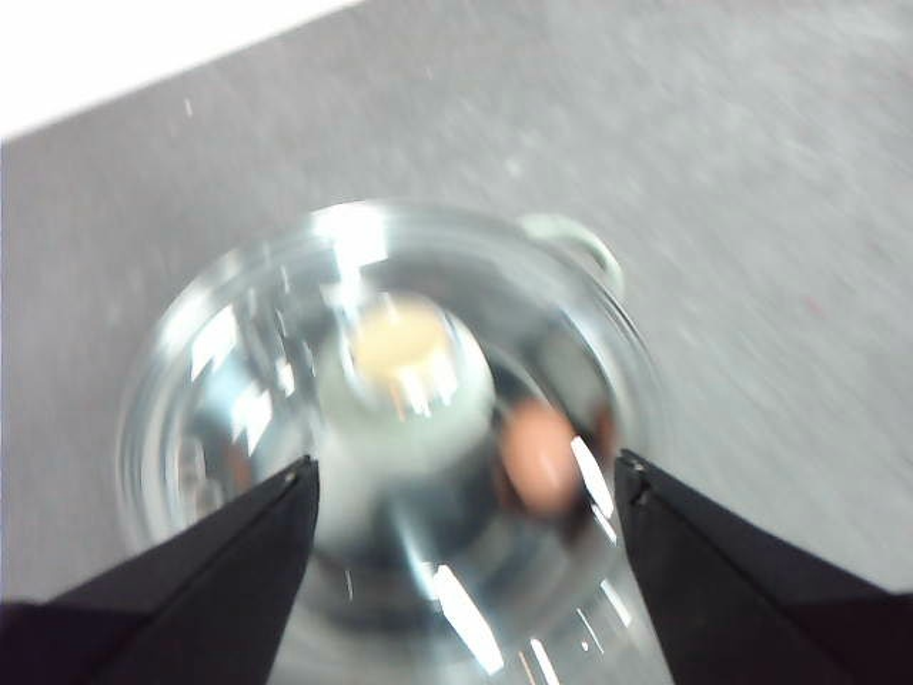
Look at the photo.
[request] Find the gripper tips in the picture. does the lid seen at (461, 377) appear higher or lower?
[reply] higher
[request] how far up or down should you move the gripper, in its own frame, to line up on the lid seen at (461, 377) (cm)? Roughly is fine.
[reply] down: 3
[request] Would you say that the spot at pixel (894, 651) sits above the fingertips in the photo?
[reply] no
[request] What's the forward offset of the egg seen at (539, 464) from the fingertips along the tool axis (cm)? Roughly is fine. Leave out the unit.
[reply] 18
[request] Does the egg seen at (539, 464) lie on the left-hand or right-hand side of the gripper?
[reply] right
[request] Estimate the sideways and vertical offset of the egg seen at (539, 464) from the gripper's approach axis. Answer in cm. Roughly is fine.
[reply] right: 4, then down: 11
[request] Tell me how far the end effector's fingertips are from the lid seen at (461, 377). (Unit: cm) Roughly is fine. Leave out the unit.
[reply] 13
